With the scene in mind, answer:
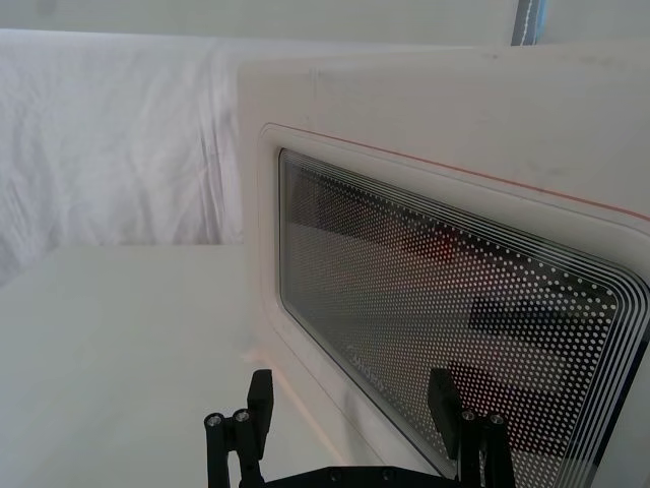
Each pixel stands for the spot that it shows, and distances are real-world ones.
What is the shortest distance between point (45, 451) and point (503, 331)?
322 mm

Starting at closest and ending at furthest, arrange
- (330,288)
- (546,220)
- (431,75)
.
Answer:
(546,220)
(431,75)
(330,288)

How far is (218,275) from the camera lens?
0.535 m

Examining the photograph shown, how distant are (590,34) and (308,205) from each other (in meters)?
0.954

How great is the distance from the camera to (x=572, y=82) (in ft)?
0.368

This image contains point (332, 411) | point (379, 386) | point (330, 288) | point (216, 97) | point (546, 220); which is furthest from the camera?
point (216, 97)

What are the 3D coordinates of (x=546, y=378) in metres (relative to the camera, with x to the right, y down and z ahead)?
(0.079, 0.048, 0.143)

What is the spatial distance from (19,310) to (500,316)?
1.658ft

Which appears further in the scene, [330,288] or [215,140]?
[215,140]

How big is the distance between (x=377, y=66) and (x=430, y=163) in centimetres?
5.3

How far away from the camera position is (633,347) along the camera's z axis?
11.7 centimetres

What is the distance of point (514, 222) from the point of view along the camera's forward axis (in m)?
0.132

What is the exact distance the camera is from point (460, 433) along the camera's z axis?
15.3 cm

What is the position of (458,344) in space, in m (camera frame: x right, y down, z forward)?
(0.057, 0.044, 0.176)

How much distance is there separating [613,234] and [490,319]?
56 mm

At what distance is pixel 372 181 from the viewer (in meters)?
0.196

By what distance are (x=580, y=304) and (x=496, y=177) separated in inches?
1.92

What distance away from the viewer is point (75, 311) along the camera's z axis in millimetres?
447

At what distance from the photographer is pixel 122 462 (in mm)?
280

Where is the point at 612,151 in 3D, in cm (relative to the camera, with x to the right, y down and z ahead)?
(7.7, -2.5, 10.7)

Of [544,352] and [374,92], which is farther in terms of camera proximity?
[374,92]

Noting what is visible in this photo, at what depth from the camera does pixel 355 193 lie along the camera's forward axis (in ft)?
0.683

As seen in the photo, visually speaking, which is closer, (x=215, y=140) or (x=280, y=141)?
(x=280, y=141)
